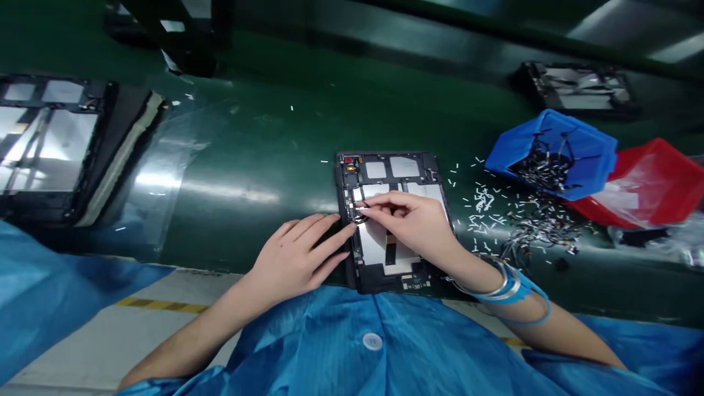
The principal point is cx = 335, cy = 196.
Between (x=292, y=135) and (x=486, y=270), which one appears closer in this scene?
(x=486, y=270)

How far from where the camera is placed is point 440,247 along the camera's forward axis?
0.171 meters

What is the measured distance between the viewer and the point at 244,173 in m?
0.238

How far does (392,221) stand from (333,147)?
169 mm

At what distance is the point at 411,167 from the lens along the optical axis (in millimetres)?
251

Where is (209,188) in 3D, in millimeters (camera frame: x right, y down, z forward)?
(-169, -14, 230)

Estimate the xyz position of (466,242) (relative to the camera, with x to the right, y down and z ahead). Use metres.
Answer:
(0.195, 0.091, 0.254)

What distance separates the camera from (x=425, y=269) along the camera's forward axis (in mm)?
222

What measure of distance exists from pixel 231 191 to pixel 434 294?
0.330 meters

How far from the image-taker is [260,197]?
235mm

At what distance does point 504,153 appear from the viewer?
0.260 m

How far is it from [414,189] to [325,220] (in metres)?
0.143

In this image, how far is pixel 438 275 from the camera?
22.1 cm

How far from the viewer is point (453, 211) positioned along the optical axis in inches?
10.31

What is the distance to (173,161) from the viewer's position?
0.232 metres

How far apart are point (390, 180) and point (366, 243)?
0.120 m

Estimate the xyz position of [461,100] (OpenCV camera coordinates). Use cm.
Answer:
(24.0, -24.5, 32.6)

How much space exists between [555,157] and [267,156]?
441 millimetres

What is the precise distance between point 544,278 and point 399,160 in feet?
1.070
